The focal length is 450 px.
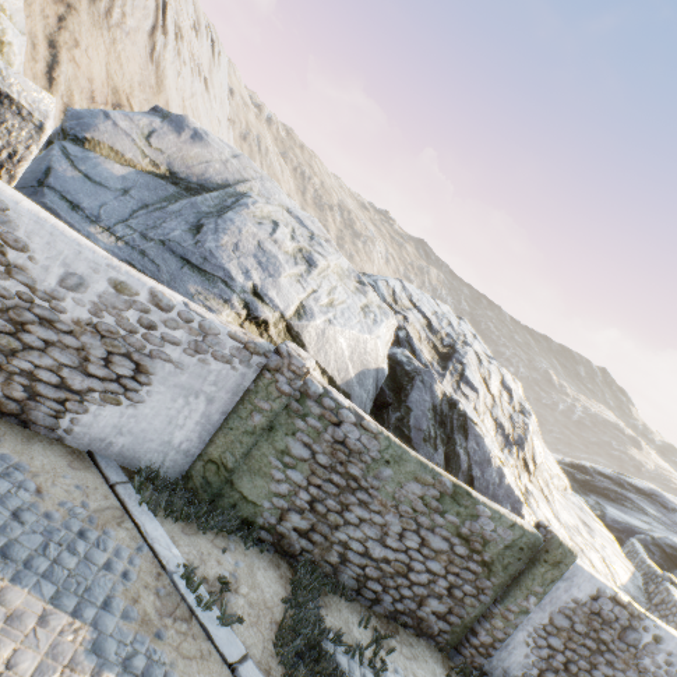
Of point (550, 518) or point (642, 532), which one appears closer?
point (550, 518)

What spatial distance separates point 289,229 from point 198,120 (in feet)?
96.6

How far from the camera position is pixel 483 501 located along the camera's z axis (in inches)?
330

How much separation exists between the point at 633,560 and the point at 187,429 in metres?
20.3

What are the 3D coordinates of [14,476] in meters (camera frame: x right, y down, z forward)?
(-4.34, 1.85, 6.05)

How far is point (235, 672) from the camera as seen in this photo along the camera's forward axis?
5627 millimetres

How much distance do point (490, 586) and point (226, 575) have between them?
5.11m

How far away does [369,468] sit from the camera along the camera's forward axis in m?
8.06

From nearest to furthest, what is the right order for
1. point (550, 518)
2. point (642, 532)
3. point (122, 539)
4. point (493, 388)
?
point (122, 539) < point (550, 518) < point (493, 388) < point (642, 532)

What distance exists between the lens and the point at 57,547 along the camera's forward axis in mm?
5581

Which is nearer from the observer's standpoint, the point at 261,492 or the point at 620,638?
the point at 261,492

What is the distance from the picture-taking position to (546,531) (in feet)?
28.6

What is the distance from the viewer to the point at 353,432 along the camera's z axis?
7907 millimetres

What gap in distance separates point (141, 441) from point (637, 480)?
1265 inches

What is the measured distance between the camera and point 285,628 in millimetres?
6629

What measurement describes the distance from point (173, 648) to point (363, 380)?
22.5 ft

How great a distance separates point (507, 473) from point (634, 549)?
13.0m

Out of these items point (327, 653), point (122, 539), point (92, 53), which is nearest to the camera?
point (122, 539)

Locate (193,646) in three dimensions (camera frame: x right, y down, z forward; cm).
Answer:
(-180, 382, 562)

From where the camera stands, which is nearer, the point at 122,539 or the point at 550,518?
the point at 122,539

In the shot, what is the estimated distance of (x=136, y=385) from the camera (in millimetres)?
7169

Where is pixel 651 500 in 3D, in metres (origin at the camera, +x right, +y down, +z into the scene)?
(18.31, 9.47, 26.18)

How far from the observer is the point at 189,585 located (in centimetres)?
621
